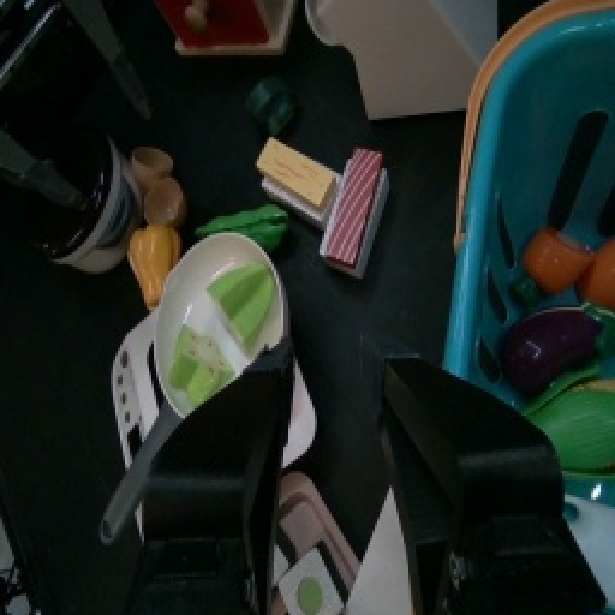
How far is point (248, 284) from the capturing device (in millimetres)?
292

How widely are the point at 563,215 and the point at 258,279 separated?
220mm

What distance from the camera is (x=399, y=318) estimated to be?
0.309 meters

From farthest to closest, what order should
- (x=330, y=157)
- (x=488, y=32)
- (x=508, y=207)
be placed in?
(x=330, y=157), (x=488, y=32), (x=508, y=207)

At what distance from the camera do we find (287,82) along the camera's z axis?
40.2cm

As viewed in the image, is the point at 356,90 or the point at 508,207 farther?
the point at 356,90

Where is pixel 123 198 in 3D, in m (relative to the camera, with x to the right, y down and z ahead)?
(-0.195, -0.084, 0.393)

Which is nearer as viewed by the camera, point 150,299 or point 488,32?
point 488,32

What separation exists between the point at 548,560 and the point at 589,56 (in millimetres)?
197

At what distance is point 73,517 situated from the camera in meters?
0.388

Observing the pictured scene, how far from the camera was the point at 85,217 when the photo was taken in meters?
0.379

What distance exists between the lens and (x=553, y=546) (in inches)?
2.67

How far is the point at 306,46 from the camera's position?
1.321ft

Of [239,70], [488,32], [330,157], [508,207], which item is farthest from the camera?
[239,70]

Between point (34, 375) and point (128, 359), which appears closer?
point (128, 359)

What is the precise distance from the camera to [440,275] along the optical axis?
30.4 cm

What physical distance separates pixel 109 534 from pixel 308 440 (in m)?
0.164

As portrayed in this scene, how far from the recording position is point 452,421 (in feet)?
0.270

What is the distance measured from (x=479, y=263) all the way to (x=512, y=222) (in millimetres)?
104

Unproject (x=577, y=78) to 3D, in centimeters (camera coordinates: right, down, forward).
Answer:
(13.8, -8.8, 19.2)

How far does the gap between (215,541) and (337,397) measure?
24.9cm

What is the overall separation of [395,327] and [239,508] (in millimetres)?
253

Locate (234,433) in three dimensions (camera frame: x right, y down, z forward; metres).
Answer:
(-0.016, 0.021, 0.082)
